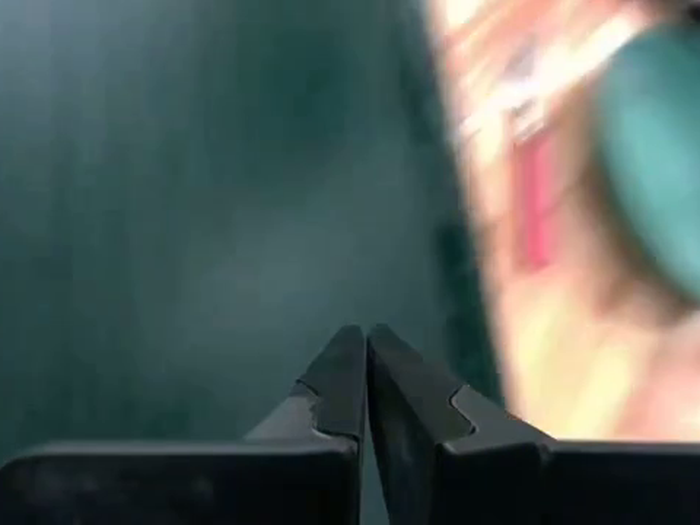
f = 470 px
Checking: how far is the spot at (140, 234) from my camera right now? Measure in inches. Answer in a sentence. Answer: The distance between the lens and the spot at (140, 234) is 8.2 in.
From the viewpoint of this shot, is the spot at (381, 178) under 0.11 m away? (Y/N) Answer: N
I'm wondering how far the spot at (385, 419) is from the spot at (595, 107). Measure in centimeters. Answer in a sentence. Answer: The spot at (595, 107) and the spot at (385, 419) are 39.3 cm apart.
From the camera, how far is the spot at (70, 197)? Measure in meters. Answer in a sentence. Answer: The camera is separated from the spot at (70, 197) by 0.199 m.
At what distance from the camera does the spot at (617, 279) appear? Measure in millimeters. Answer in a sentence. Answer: The z-distance from the camera to the spot at (617, 279) is 352 mm.
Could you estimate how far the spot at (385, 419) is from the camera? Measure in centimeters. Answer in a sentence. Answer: From the viewpoint of this photo, the spot at (385, 419) is 8.4 cm away.
